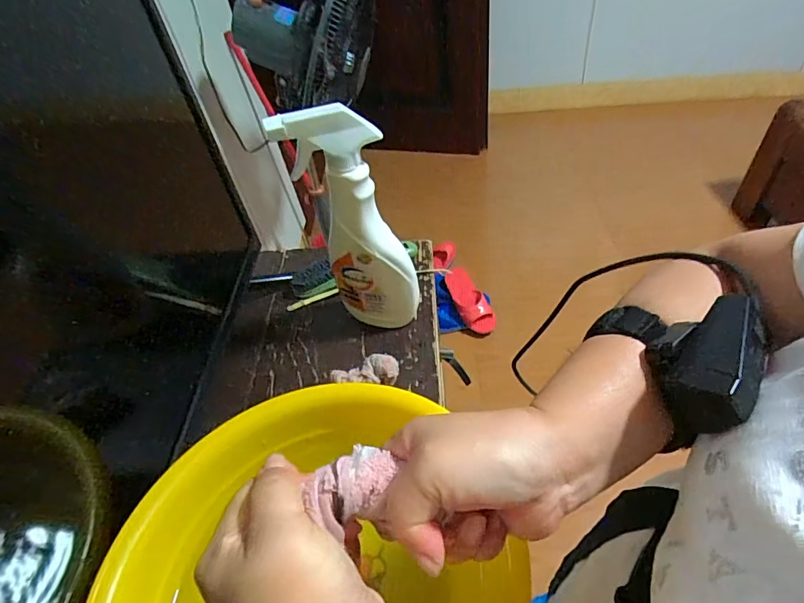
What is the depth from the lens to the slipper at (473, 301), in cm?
152.0
